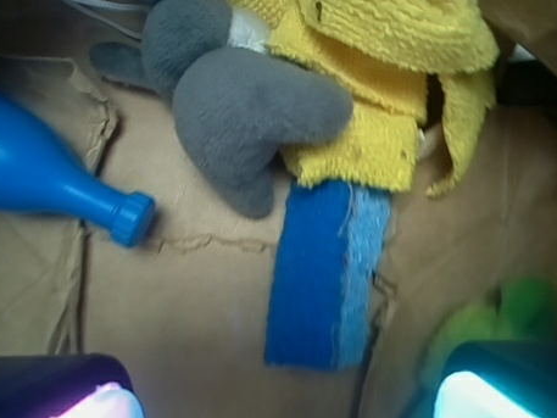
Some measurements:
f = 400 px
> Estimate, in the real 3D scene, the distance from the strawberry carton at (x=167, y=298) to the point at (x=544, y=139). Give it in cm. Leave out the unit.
Not in this picture.
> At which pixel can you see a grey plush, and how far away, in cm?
(x=235, y=94), 10.0 cm
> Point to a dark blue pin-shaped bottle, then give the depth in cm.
(x=14, y=161), 11.2 cm
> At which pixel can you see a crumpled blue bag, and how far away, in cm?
Not in frame.
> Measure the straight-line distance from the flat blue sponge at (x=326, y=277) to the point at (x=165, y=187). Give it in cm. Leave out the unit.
6.4
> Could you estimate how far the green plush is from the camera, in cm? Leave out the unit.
12.9
